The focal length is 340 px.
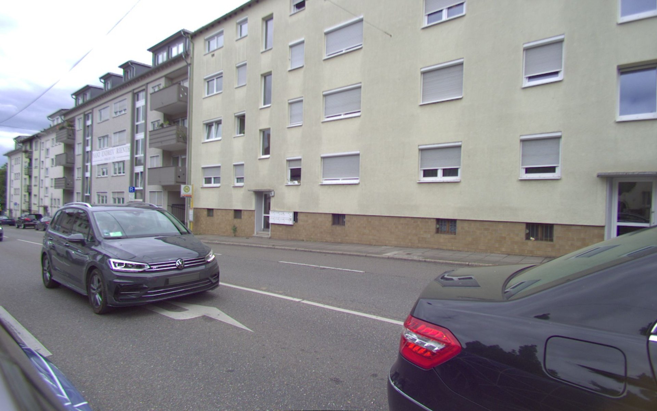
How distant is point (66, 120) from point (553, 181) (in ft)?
166

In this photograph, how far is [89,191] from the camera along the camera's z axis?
37.2 m

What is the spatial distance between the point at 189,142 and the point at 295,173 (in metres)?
9.84

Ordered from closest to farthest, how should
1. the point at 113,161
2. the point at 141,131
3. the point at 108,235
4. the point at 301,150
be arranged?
the point at 108,235 < the point at 301,150 < the point at 141,131 < the point at 113,161

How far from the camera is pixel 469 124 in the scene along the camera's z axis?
39.4 ft

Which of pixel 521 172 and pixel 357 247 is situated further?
pixel 357 247

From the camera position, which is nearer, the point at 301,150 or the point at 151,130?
the point at 301,150

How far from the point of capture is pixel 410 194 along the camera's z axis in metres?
13.4

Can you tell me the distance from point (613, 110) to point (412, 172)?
6.14m

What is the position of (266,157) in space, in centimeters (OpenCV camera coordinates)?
(-315, -250, 1890)

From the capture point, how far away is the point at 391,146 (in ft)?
45.6

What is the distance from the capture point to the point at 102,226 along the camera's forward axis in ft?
20.7

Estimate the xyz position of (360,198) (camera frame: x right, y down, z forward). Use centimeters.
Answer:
(161, -24, 1479)

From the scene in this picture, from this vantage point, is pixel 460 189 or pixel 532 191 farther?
pixel 460 189

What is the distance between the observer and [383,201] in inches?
555

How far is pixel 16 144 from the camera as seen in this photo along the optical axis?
62190mm

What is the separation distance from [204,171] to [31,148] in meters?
50.5

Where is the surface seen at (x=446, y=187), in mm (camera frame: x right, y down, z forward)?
(4483, -580, 12457)

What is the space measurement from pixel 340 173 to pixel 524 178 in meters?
7.40

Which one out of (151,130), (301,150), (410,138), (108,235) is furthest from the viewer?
(151,130)

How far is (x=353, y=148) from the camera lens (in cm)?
1506

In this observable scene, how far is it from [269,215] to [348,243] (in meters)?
7.13

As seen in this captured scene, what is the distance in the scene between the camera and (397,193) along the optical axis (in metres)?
13.7
